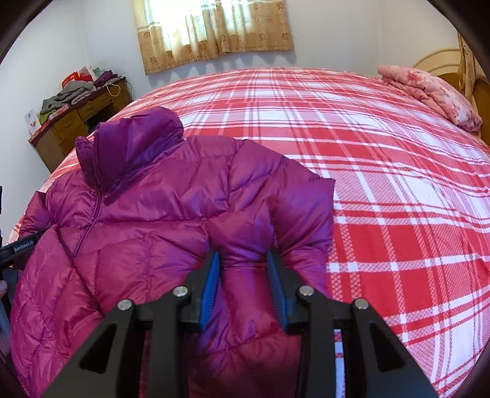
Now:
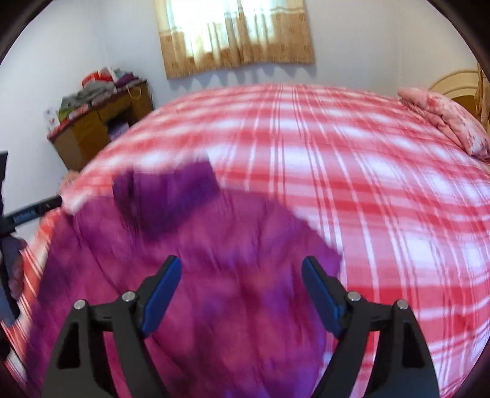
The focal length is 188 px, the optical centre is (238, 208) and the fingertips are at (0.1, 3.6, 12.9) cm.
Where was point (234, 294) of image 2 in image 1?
[199, 240]
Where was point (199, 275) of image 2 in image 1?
[160, 224]
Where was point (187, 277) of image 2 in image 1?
[146, 227]
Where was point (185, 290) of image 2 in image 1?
[142, 242]
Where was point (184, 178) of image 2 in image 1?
[146, 124]
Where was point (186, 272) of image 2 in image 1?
[145, 222]
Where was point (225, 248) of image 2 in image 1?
[189, 192]
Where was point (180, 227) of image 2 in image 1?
[141, 179]
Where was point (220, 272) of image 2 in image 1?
[183, 217]
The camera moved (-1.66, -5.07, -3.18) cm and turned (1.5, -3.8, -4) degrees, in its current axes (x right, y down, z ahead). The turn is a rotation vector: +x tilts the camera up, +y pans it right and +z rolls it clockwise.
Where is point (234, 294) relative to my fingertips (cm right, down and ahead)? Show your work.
In image 1: (199, 240)
Lens distortion: too large to triangulate
Depth ~ 14.1 cm
Right of the camera ~ -0.3 cm
Down from the camera ~ 6.9 cm
From the fingertips = (right, down, depth) - fingertips = (-0.3, 6.9, 14.1) - (0.1, 3.6, 12.9) = (-0.4, 3.3, 1.2) cm
Between the fingers? no
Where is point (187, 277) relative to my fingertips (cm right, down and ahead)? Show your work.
In image 1: (146, 227)
Lens distortion: too large to triangulate
Depth ~ 15.6 cm
Right of the camera ~ -4.5 cm
Down from the camera ~ 6.2 cm
From the fingertips = (right, down, depth) - fingertips = (-4.5, 6.2, 15.6) - (0.1, 3.6, 12.9) = (-4.6, 2.6, 2.7) cm
Between the fingers? no
